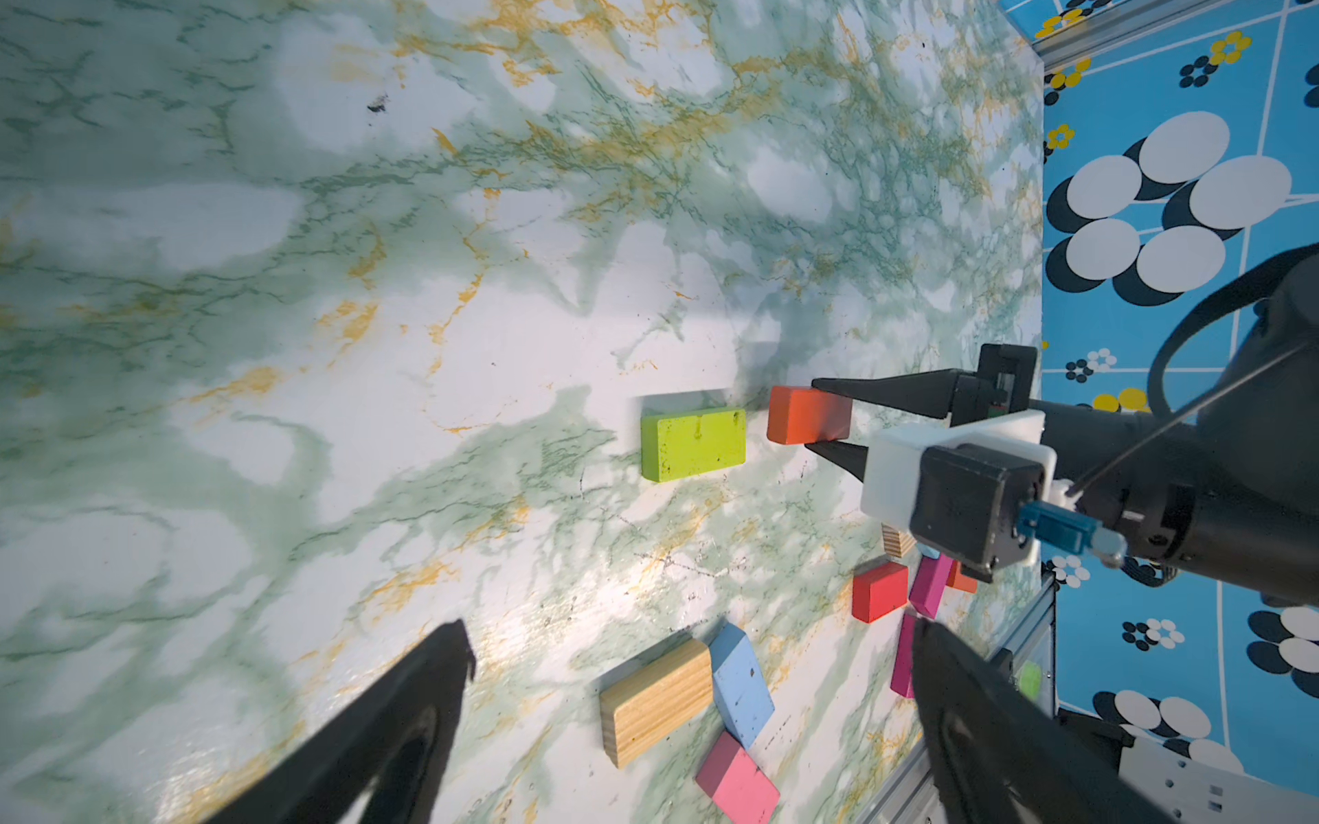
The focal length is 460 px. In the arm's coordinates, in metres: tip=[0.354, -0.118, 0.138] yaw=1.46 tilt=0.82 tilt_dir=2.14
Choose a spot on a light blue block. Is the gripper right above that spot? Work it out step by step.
Light blue block: pixel (744, 702)
Where the gripper would land: (489, 521)
Gap right in the image ~ 0.140 m
Gap up in the image ~ -0.118 m
Image right, in the arm's axes = (cos(yaw), sin(yaw)) = (cos(1.46), sin(1.46)) = (0.111, 0.994)
Image up, in the arm's axes = (-sin(yaw), cos(yaw)) = (-0.994, 0.111)
Move = gap right * image right + gap up * image up = 0.140 * (0.111, 0.994) + (-0.118) * (-0.994, 0.111) = (0.133, 0.126) m
Goal = tip + move = (0.354, -0.118) + (0.133, 0.126) = (0.487, 0.008) m
Length of the move = sqrt(0.133**2 + 0.126**2) = 0.183 m
Lined up (within 0.02 m)? 0.183 >= 0.02, so no
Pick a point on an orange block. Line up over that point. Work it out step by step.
Orange block: pixel (808, 413)
Where the gripper would land: (489, 521)
Gap right in the image ~ 0.159 m
Gap up in the image ~ 0.039 m
Image right, in the arm's axes = (cos(yaw), sin(yaw)) = (cos(1.46), sin(1.46)) = (0.111, 0.994)
Image up, in the arm's axes = (-sin(yaw), cos(yaw)) = (-0.994, 0.111)
Move = gap right * image right + gap up * image up = 0.159 * (0.111, 0.994) + 0.039 * (-0.994, 0.111) = (-0.021, 0.162) m
Goal = tip + move = (0.354, -0.118) + (-0.021, 0.162) = (0.333, 0.044) m
Length of the move = sqrt((-0.021)**2 + 0.162**2) = 0.163 m
Lined up already (within 0.02 m)? 0.163 >= 0.02, so no
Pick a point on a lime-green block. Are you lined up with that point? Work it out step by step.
Lime-green block: pixel (698, 441)
Where the gripper would land: (489, 521)
Gap right in the image ~ 0.099 m
Gap up in the image ~ 0.026 m
Image right, in the arm's axes = (cos(yaw), sin(yaw)) = (cos(1.46), sin(1.46)) = (0.111, 0.994)
Image up, in the arm's axes = (-sin(yaw), cos(yaw)) = (-0.994, 0.111)
Move = gap right * image right + gap up * image up = 0.099 * (0.111, 0.994) + 0.026 * (-0.994, 0.111) = (-0.015, 0.101) m
Goal = tip + move = (0.354, -0.118) + (-0.015, 0.101) = (0.339, -0.017) m
Length of the move = sqrt((-0.015)**2 + 0.101**2) = 0.102 m
Lined up (within 0.02 m)? 0.102 >= 0.02, so no
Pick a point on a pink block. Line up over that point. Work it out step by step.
Pink block: pixel (739, 787)
Where the gripper would land: (489, 521)
Gap right in the image ~ 0.137 m
Gap up in the image ~ -0.165 m
Image right, in the arm's axes = (cos(yaw), sin(yaw)) = (cos(1.46), sin(1.46)) = (0.111, 0.994)
Image up, in the arm's axes = (-sin(yaw), cos(yaw)) = (-0.994, 0.111)
Move = gap right * image right + gap up * image up = 0.137 * (0.111, 0.994) + (-0.165) * (-0.994, 0.111) = (0.179, 0.118) m
Goal = tip + move = (0.354, -0.118) + (0.179, 0.118) = (0.533, 0.000) m
Length of the move = sqrt(0.179**2 + 0.118**2) = 0.214 m
Lined up already (within 0.02 m)? 0.214 >= 0.02, so no
